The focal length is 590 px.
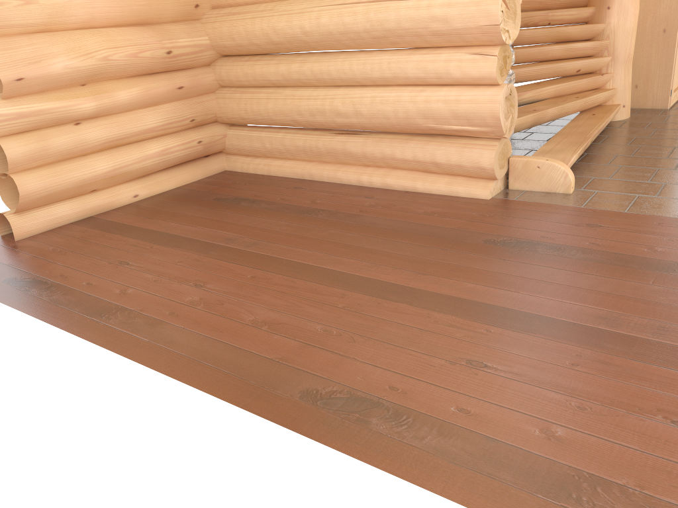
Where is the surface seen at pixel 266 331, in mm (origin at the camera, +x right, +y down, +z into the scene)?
(-379, 404, 3073)

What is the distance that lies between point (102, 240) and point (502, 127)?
324 cm

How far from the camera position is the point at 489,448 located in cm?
213

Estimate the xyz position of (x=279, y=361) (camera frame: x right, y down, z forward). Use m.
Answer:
(-0.28, 0.51, 2.79)

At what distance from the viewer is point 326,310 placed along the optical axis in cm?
322

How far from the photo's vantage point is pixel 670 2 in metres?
7.04

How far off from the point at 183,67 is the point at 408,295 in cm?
383

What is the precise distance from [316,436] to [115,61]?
4.18 meters

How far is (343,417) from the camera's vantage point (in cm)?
236

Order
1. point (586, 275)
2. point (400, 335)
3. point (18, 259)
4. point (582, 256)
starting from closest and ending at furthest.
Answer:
point (400, 335) < point (586, 275) < point (582, 256) < point (18, 259)

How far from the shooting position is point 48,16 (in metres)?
4.72

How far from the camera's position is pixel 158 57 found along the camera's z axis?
216 inches

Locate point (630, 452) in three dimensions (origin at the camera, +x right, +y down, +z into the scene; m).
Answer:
(1.02, 0.69, 2.05)

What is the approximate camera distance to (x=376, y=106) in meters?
5.07

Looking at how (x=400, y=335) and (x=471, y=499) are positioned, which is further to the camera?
(x=400, y=335)

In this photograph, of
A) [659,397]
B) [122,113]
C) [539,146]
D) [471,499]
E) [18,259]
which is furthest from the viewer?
[539,146]

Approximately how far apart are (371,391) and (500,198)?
2.74 m

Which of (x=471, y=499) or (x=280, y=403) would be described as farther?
(x=280, y=403)

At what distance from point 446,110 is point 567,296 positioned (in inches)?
82.7

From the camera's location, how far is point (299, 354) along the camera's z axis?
284 centimetres

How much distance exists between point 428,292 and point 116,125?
3.53 metres

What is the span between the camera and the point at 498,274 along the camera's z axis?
3.46 meters

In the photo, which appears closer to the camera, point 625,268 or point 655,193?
point 625,268
